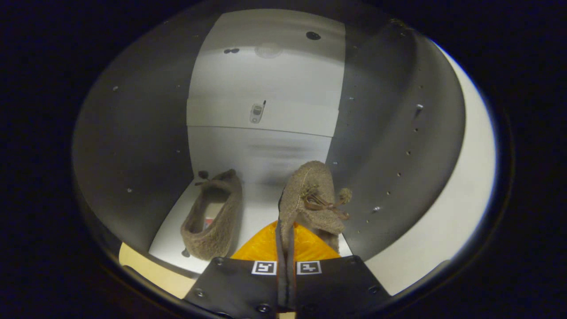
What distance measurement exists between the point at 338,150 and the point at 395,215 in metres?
0.197

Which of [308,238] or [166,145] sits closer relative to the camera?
[308,238]

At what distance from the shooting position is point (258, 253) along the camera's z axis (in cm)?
8.0

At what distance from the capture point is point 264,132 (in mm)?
302

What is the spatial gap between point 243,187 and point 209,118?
0.200m

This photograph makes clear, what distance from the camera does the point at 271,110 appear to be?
0.922 ft

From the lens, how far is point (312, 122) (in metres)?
0.303

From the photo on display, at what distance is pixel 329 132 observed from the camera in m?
0.317

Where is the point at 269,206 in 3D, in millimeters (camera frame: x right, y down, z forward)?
(-35, 96, 284)

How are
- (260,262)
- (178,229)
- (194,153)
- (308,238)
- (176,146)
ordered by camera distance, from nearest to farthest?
(260,262)
(308,238)
(178,229)
(176,146)
(194,153)

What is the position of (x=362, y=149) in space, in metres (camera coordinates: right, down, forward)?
(0.120, -0.029, 0.208)

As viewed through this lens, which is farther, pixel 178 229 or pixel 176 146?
pixel 176 146

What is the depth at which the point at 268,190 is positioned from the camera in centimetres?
34.4

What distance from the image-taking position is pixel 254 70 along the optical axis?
0.765 ft

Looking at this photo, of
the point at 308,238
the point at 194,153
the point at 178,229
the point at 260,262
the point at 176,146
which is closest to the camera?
the point at 260,262

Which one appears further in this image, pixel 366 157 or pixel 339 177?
pixel 339 177

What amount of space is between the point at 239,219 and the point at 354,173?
21.9 centimetres

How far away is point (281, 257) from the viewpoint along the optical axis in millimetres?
75

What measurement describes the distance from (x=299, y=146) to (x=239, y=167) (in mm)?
151

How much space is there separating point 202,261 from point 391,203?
0.849 ft

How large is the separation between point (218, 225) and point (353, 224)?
20.2cm

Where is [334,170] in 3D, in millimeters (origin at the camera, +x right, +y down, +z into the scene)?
(101, 14, 301)

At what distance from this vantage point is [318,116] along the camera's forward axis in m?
0.297
